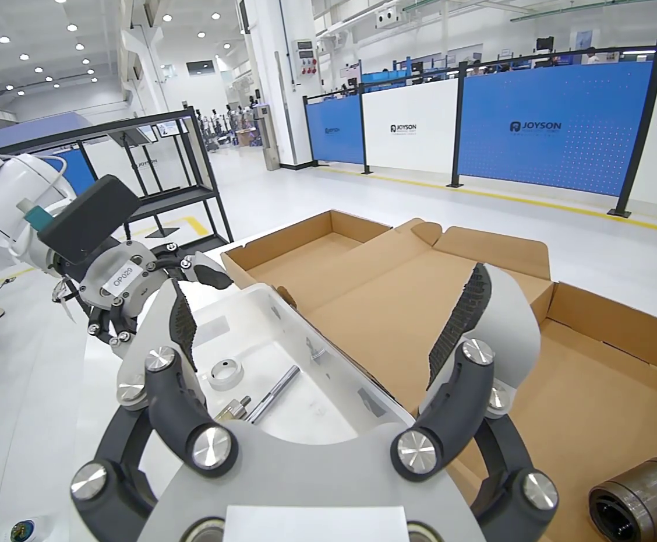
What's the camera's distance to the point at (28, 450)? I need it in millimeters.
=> About 1147 millimeters
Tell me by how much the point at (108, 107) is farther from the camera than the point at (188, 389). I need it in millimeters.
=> About 5135 millimeters
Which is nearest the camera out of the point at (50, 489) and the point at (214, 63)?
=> The point at (50, 489)
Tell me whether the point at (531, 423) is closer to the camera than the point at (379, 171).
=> Yes
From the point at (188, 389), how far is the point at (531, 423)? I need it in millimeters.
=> About 365 millimeters
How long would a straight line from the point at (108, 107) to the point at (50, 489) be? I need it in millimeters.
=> About 6604 millimeters
